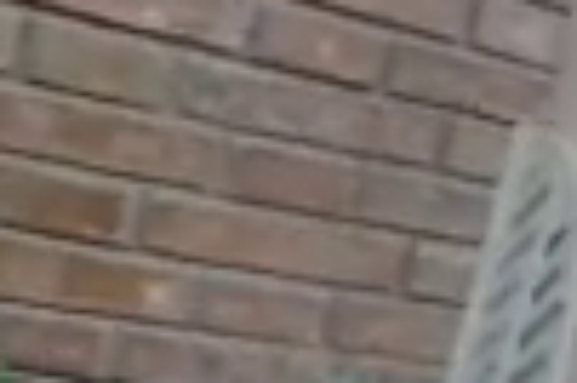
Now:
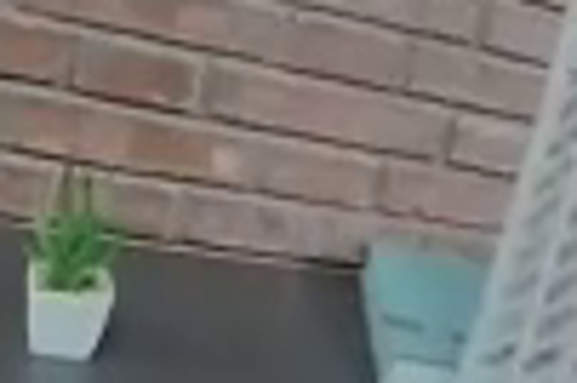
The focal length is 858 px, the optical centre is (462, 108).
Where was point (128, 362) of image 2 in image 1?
out of view
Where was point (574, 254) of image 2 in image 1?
out of view
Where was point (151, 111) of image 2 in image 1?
[80, 243]
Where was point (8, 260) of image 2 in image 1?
out of view
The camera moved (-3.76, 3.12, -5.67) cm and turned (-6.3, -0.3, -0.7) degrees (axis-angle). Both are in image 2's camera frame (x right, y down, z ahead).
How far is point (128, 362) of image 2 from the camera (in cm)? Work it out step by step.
Same point in image 1: out of view, so can't triangulate
Depth ≈ 53.1 cm
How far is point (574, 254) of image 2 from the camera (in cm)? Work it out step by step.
Same point in image 1: out of view, so can't triangulate
Depth ≈ 47.3 cm
